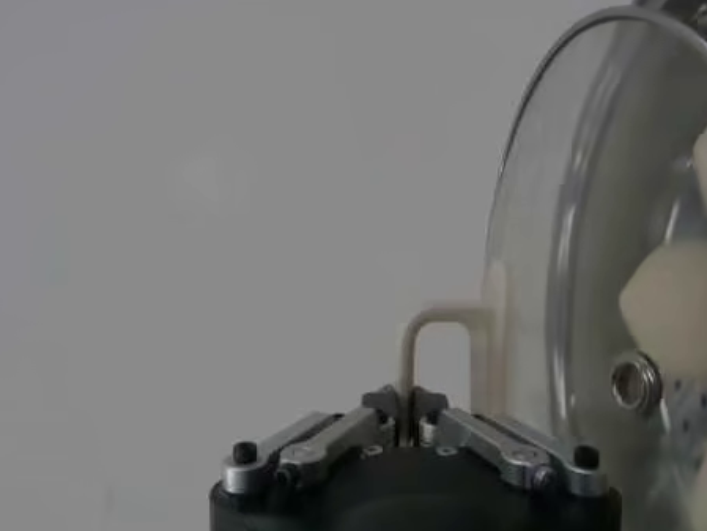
Where in the image do you see a steamed baozi, and how far from the camera (in centimetres)? It may not be in the frame, in which case answer "skip". Answer: (688, 309), 24 centimetres
